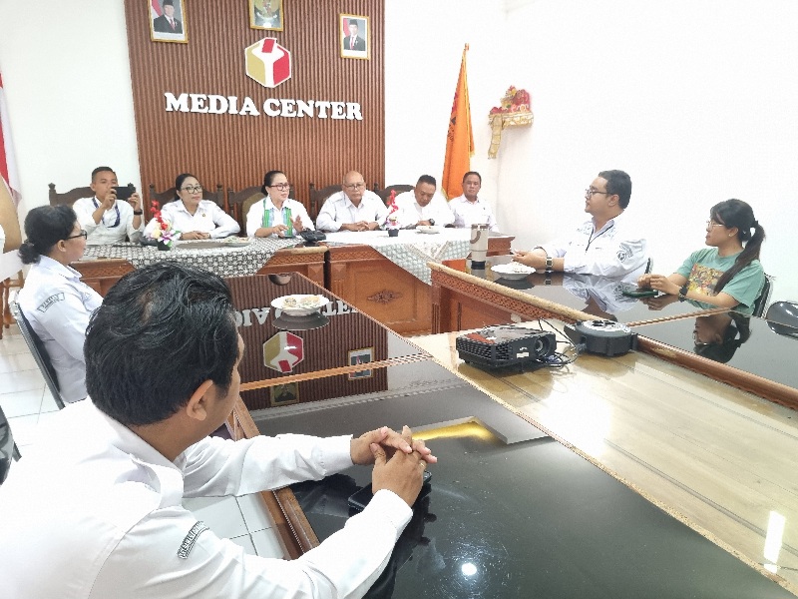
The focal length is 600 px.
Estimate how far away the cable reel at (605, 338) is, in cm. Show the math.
Edges: (563, 331), (637, 343)
Physical size: about 27.6 cm
Apparent size = sqrt((637 - 563)^2 + (343 - 331)^2) = 75 px
Depth = focal length * physical size / apparent size = 600 * 27.6 / 75 = 220.8 cm
